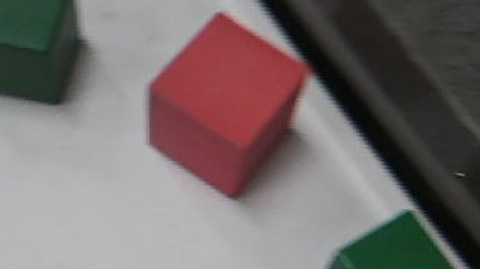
(1) From the camera's own point of view, is the green cube near (17, 24) toward its left or right?
Solution: left
(2) If this photo were mirrored horizontally, would the red cube near (223, 99) appear to the left or right of the green cube near (17, 24)?
Solution: left
